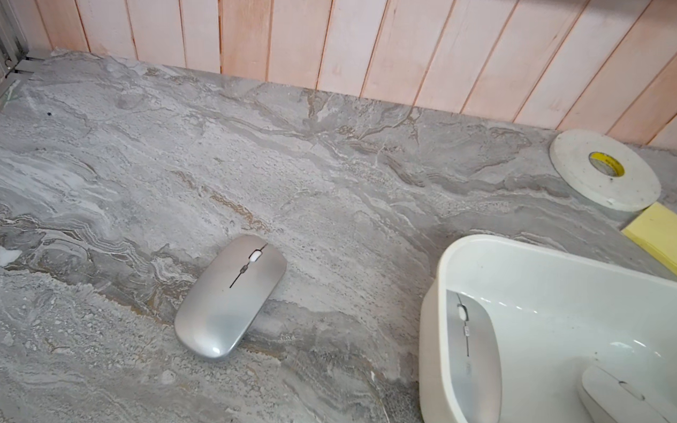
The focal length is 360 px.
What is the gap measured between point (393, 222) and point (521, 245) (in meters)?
0.12

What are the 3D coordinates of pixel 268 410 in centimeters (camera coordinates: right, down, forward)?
(-5.1, 13.5, 24.4)

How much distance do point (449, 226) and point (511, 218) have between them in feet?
0.25

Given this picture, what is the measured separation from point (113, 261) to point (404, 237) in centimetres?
27.3

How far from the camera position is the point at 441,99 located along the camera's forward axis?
0.55 metres

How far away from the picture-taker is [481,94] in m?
0.55

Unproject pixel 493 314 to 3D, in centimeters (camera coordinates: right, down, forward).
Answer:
(13.3, 8.7, 33.6)

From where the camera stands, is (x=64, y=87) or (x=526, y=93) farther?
(x=526, y=93)

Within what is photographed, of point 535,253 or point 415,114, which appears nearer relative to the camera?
point 535,253

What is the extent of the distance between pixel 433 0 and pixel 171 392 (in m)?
0.48

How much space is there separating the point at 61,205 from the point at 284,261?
0.722 ft

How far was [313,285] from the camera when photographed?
316mm

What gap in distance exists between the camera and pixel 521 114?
567 mm

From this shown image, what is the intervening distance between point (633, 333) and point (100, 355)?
44.1cm

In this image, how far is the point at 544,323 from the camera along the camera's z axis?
34.3 centimetres

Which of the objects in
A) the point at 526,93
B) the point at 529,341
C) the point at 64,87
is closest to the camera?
the point at 529,341

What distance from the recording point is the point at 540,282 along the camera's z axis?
32.5 cm

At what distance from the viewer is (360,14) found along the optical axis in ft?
1.55

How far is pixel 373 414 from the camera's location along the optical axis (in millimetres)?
261

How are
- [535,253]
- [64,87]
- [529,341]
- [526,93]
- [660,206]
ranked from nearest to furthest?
[535,253]
[529,341]
[64,87]
[660,206]
[526,93]

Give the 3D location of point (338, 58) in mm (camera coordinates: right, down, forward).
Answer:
(-6, -187, 503)

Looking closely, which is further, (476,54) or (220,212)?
(476,54)

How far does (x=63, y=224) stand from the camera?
0.965ft
